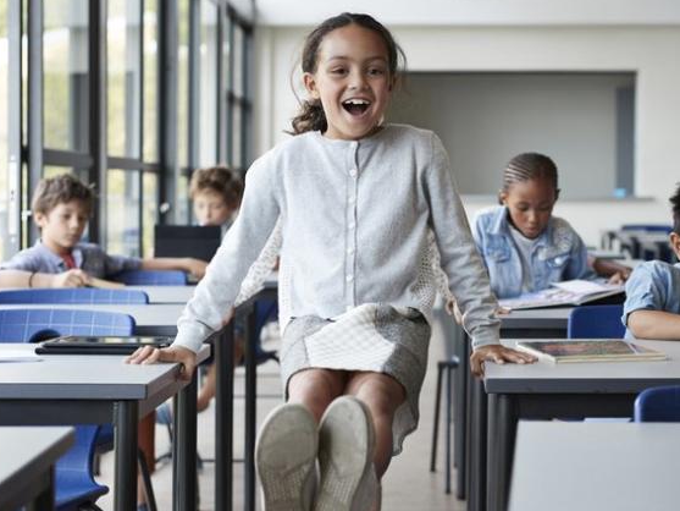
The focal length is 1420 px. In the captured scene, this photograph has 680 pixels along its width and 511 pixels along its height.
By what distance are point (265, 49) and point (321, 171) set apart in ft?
34.5

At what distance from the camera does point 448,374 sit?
17.0 ft

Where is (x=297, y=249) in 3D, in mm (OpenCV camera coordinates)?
(-82, -10, 2730)

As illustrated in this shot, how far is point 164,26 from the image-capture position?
8.20 m

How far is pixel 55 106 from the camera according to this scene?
5.67m

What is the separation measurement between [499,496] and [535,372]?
0.74ft

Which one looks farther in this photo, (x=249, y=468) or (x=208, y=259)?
(x=208, y=259)

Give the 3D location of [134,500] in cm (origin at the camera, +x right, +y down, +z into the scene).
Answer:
(-33, 39, 229)

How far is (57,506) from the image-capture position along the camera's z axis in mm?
2602

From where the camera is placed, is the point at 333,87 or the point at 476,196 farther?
the point at 476,196

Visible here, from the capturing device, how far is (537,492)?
1367 mm

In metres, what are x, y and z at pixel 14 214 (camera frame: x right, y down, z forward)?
(-1.18, -0.15, 5.17)

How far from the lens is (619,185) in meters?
13.3

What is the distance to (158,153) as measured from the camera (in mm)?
8182

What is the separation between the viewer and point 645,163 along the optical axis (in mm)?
12925

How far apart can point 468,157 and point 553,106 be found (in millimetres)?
935

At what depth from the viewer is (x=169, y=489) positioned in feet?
15.1

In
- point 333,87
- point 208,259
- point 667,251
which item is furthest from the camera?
point 667,251

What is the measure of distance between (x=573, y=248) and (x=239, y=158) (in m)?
8.30

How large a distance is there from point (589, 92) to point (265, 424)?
11.6 meters

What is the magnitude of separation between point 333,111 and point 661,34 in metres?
10.7

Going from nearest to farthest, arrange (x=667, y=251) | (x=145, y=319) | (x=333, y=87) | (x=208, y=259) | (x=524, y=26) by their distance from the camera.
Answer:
(x=333, y=87)
(x=145, y=319)
(x=208, y=259)
(x=667, y=251)
(x=524, y=26)

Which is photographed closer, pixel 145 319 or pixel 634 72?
pixel 145 319
